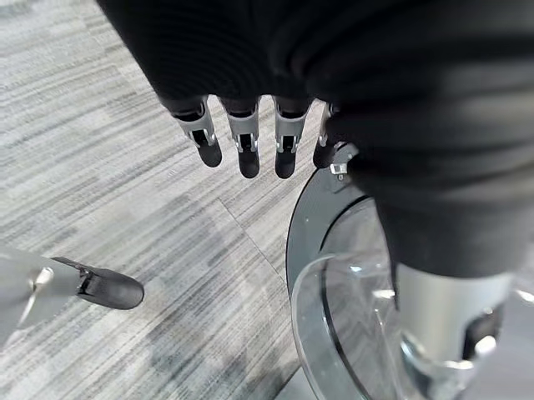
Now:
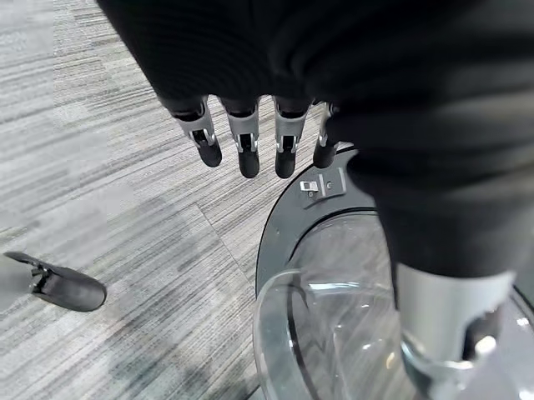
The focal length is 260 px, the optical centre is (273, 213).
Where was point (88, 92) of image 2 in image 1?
[108, 98]
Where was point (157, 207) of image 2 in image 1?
[182, 206]
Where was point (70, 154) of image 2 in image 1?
[98, 161]
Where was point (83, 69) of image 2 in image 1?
[101, 76]
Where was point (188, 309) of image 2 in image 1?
[220, 302]
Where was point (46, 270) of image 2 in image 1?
[87, 272]
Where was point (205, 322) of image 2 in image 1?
[238, 313]
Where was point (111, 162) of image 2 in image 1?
[136, 165]
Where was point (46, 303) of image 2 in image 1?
[90, 304]
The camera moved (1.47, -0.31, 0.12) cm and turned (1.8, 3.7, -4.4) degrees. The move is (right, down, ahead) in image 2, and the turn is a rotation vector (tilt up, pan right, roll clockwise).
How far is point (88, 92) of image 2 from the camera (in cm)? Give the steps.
In image 1: (108, 98)
Lens distortion: small
Corrected for the turn = (108, 98) rotated by (-1.8, -3.7, 4.4) degrees = (96, 90)
Disparity in x = 96 - 88 = 8 px, too small to triangulate
Estimated depth ≈ 53.2 cm
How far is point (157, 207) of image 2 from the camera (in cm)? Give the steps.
In image 1: (182, 206)
Lens distortion: small
Corrected for the turn = (182, 206) rotated by (-1.8, -3.7, 4.4) degrees = (163, 206)
Disparity in x = 163 - 157 = 6 px, too small to triangulate
Estimated depth ≈ 56.2 cm
